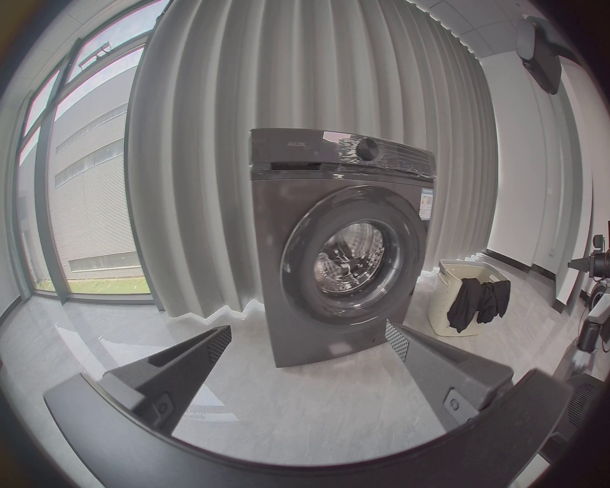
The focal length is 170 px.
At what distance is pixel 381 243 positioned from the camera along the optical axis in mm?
539

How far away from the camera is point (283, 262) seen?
15.85 inches

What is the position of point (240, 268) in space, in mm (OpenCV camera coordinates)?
(-348, 132, 851)

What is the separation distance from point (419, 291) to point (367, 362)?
77.4 cm

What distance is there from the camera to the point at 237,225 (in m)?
0.793

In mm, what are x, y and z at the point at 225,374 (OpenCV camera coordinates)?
(-338, 554, 545)

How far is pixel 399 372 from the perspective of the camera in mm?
527

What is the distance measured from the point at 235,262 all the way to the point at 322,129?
85.1 centimetres

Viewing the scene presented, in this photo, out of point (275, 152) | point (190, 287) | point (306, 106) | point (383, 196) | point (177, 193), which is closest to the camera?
point (275, 152)

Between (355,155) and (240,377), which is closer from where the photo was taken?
(355,155)

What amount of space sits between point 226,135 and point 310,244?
665mm

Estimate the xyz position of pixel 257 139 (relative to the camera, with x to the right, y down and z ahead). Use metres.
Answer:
(-0.108, -0.240, 0.334)

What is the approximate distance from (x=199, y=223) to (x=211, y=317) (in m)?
0.557

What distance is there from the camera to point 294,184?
1.254 ft

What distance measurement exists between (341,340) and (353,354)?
0.532 ft

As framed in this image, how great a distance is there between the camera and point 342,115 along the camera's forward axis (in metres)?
0.734

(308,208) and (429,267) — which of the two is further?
(429,267)

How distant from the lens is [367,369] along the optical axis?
0.570 metres

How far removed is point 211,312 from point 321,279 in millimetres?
734

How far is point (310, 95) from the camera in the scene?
67.2 centimetres

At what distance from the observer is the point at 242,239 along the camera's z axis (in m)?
0.828

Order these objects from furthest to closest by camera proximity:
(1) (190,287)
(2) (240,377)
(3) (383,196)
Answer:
(1) (190,287)
(2) (240,377)
(3) (383,196)

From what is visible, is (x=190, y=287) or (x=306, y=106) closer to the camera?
(x=306, y=106)
